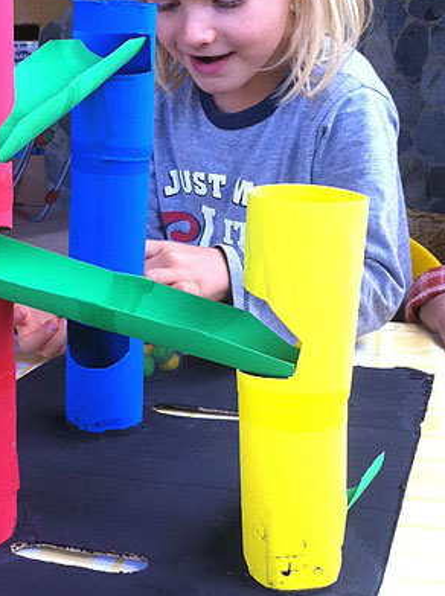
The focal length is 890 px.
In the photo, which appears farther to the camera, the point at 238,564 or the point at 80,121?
the point at 80,121

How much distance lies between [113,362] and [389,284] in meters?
0.31

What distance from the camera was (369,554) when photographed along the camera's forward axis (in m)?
0.46

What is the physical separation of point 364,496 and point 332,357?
14 centimetres

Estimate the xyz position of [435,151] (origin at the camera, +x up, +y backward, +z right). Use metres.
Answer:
(0.50, -3.07, 0.73)

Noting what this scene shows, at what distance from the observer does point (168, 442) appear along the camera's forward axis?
0.58 meters

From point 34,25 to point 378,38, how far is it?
1851 millimetres

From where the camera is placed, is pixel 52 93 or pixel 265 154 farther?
pixel 265 154

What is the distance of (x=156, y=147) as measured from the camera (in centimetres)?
108

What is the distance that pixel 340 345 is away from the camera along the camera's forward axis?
1.33ft

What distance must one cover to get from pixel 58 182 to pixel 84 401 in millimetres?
3790

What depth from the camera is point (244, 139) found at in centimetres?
100

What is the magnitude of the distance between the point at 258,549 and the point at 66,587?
0.30ft

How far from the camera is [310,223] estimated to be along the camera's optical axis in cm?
38

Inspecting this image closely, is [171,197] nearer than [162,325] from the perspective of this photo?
No

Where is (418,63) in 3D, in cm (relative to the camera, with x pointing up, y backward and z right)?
(80, -303, 67)

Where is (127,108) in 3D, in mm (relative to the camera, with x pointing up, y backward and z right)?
(121, -565, -61)

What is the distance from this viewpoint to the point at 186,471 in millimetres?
543

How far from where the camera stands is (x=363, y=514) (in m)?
0.50

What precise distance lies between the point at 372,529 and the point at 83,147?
0.96ft

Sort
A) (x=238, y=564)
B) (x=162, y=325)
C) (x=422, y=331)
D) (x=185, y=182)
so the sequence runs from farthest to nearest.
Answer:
(x=185, y=182) → (x=422, y=331) → (x=238, y=564) → (x=162, y=325)

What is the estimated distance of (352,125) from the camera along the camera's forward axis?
895mm

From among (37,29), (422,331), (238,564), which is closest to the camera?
(238,564)
